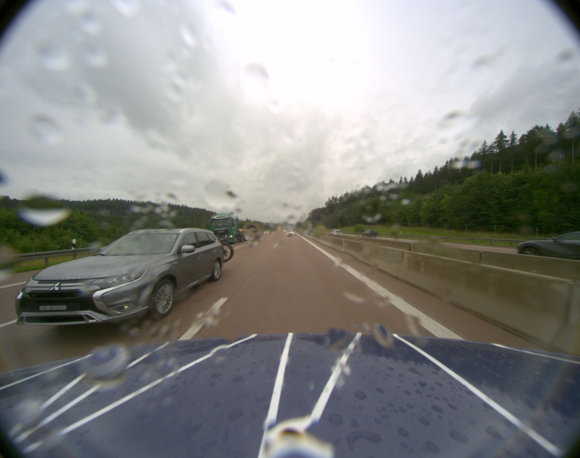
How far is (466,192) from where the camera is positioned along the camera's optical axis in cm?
4030

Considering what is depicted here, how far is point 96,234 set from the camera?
104 feet

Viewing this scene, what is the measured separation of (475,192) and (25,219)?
224 ft

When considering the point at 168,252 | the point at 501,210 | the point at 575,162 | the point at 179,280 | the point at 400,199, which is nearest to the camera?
the point at 179,280

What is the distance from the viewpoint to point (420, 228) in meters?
47.5

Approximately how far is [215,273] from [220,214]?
63.5ft

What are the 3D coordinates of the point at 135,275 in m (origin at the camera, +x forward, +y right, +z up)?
(3.37, -2.58, -0.73)

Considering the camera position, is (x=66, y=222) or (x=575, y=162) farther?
(x=575, y=162)

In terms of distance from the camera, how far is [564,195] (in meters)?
27.4

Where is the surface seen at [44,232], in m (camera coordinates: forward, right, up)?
(25.42, -30.74, -0.13)

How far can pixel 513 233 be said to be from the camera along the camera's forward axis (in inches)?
1266

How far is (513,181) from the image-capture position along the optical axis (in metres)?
32.3

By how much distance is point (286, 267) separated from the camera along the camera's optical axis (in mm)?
8901

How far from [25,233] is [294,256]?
34.7 metres

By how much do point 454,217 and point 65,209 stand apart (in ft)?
220

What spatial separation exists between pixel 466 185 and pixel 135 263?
5274 cm

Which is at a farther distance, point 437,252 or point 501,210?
point 501,210

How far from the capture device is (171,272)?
4.06m

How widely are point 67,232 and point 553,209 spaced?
6412 centimetres

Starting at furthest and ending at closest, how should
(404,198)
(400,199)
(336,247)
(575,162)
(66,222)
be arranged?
(400,199), (404,198), (575,162), (66,222), (336,247)

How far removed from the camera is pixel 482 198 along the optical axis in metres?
37.3

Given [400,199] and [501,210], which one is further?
[400,199]

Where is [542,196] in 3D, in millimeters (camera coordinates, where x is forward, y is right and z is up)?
(29720, 36610, 5053)
